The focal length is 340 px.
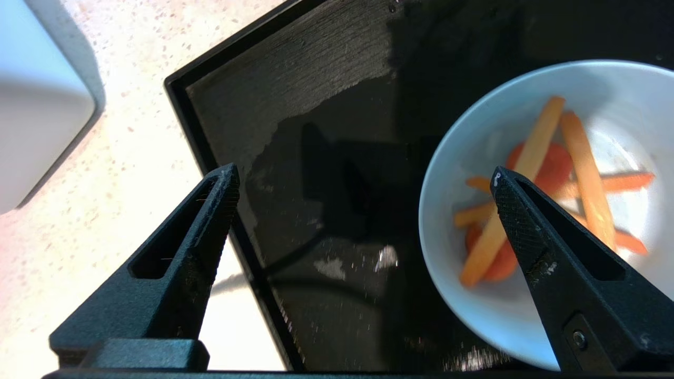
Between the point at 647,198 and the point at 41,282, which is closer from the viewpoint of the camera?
the point at 647,198

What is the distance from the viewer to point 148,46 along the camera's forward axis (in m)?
0.234

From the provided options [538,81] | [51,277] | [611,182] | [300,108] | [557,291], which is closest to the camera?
[557,291]

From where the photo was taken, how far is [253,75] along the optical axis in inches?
8.40

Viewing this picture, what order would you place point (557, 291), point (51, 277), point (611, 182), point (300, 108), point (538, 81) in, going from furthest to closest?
point (51, 277) → point (300, 108) → point (611, 182) → point (538, 81) → point (557, 291)

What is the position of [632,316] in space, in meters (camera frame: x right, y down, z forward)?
(0.058, 0.024, 0.066)

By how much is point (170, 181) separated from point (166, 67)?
7.8cm

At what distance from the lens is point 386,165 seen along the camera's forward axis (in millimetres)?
200

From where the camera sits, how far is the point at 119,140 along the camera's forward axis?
0.811 feet

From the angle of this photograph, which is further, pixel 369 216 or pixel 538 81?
pixel 369 216

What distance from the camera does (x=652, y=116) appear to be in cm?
14.6

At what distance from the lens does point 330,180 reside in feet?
0.686

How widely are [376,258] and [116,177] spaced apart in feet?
0.649

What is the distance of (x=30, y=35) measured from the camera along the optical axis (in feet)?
0.738

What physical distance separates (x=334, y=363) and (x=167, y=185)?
0.544 feet

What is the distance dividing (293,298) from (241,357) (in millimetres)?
61

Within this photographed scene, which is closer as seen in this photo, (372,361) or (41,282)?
(372,361)

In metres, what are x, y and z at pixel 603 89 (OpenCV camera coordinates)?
(0.112, -0.044, 0.142)

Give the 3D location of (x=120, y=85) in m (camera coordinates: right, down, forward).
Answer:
(-0.153, -0.078, 0.243)

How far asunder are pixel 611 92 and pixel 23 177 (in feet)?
1.191

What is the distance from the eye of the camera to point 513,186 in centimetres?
10.6

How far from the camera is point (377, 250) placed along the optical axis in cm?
20.7

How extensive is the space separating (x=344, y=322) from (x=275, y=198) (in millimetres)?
90
